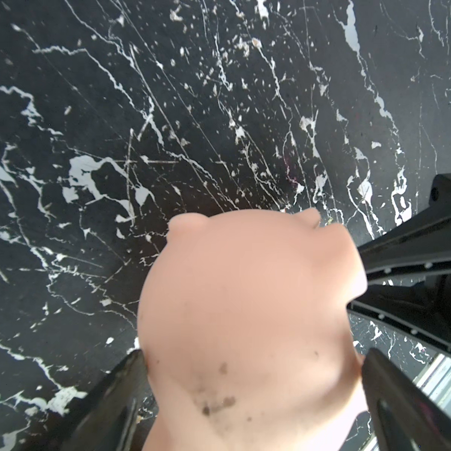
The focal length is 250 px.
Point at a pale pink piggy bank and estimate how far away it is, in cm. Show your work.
Location: (253, 280)
Edges: (138, 329), (350, 329)
Size in the image = 350 - 138 = 212 px
Actual size: about 7.8 cm
Depth = focal length * actual size / size in the image = 250 * 7.8 / 212 = 9.2 cm
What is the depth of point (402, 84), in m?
0.201
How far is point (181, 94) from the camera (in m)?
0.138
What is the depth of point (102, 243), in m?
0.139
